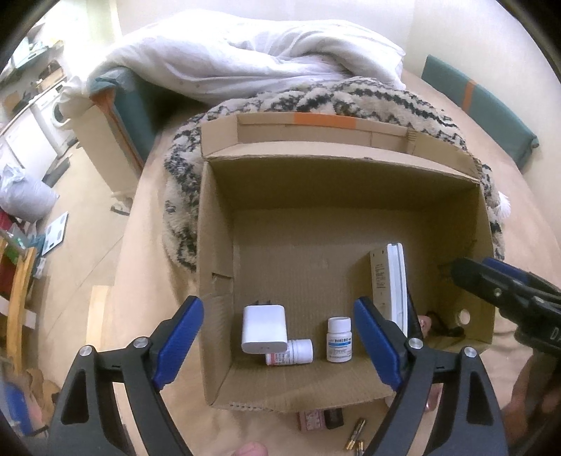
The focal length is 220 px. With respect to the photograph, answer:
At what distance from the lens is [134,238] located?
28.8 cm

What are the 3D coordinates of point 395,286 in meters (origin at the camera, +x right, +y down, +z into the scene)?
(0.118, 0.048, 0.191)

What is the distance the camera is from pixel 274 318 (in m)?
0.195

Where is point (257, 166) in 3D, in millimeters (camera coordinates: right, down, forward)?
(-16, -56, 160)

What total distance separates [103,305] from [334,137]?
81.1 centimetres

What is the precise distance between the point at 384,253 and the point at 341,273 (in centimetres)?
5.5

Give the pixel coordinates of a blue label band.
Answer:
[339, 344]

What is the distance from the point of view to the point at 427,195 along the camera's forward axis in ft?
0.676

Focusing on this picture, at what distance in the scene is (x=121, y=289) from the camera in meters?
0.246

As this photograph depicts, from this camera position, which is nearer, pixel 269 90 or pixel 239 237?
pixel 239 237

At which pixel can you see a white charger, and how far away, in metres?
(263,328), 0.185 metres

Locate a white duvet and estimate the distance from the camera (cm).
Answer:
[245, 60], 34.8 cm

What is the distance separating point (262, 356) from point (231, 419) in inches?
3.34

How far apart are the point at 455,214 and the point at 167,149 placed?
1.726 feet

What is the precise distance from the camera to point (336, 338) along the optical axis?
19.9 centimetres

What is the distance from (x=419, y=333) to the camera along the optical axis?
7.43 inches

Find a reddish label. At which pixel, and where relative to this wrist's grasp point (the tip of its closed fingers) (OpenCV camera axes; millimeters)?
[289,353], offset (11, 78, 61)

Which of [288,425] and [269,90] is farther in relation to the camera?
[269,90]

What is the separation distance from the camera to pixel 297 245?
0.794 ft

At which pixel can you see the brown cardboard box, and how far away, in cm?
(215, 245), 17.0 cm

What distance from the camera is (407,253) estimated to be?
24.2 centimetres

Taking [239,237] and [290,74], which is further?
[290,74]
